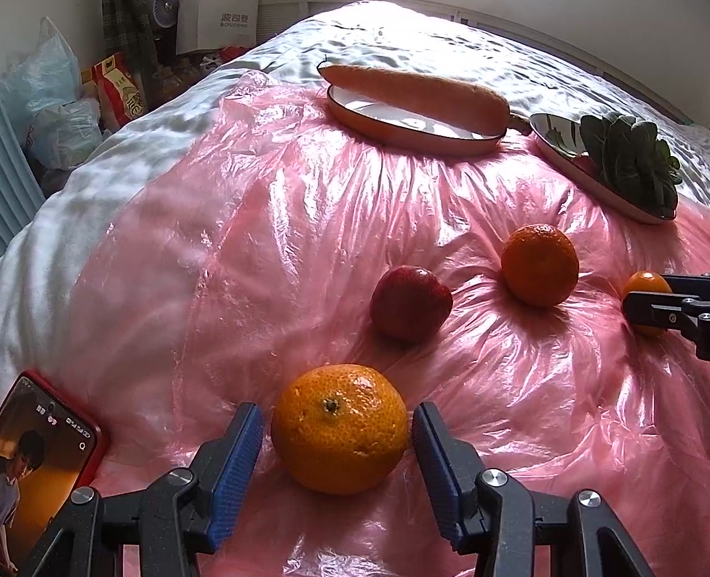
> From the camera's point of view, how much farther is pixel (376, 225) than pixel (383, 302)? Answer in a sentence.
Pixel (376, 225) is 4.0 cm farther back.
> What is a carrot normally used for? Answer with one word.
Eating
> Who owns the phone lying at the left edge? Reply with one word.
Unknown
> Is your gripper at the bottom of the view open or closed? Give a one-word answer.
Open
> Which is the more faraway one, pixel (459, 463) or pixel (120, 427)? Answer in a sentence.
Pixel (120, 427) is the farther one.
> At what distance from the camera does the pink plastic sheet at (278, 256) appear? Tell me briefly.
15.1 cm, roughly.
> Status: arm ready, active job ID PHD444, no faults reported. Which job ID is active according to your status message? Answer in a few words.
Job ID PHD444
